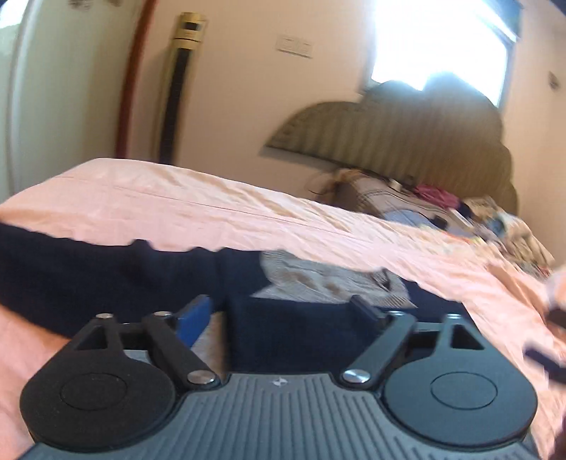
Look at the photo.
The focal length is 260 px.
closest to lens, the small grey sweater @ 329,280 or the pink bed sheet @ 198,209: the small grey sweater
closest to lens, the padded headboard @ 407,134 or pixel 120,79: pixel 120,79
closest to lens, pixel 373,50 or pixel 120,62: pixel 120,62
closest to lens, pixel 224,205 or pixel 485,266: pixel 224,205
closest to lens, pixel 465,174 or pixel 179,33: pixel 179,33
